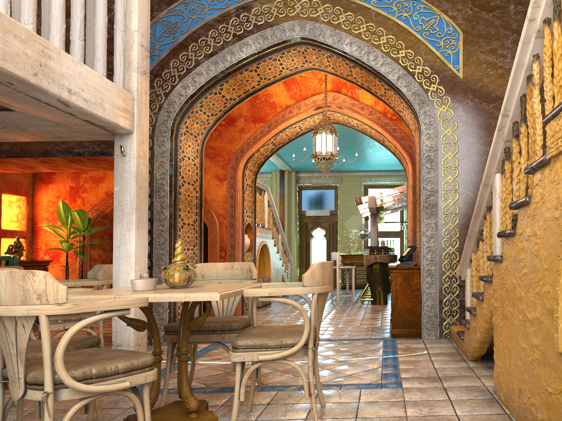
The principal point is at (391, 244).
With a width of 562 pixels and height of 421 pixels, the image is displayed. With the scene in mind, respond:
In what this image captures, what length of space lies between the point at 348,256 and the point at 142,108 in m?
12.5

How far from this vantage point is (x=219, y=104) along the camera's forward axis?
24.5 ft

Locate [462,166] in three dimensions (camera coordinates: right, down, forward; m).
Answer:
(0.99, -1.13, 6.82)

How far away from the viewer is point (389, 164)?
1649 cm

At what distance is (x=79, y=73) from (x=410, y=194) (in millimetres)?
6802

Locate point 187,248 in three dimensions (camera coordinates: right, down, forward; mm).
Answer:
(-3193, 72, 7237)

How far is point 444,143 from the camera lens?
682 centimetres

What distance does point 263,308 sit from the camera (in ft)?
36.8

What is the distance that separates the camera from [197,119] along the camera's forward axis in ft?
23.8

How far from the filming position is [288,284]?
147 inches

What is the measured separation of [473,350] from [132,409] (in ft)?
10.7

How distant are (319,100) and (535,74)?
743 centimetres

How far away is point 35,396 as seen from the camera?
7.51 feet

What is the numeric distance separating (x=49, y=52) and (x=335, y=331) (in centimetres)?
519

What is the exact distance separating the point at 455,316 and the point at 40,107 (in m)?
5.28

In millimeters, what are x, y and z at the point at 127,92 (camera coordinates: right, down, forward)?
(-2598, -1467, 4518)

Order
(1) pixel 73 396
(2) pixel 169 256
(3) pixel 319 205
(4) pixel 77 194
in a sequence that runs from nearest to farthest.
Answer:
(1) pixel 73 396 < (2) pixel 169 256 < (4) pixel 77 194 < (3) pixel 319 205

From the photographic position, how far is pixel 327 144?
8890mm

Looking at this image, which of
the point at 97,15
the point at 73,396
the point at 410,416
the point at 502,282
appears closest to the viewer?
the point at 73,396

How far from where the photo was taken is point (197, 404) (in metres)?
3.19

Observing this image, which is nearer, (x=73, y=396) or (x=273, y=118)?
(x=73, y=396)

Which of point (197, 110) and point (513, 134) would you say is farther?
point (197, 110)
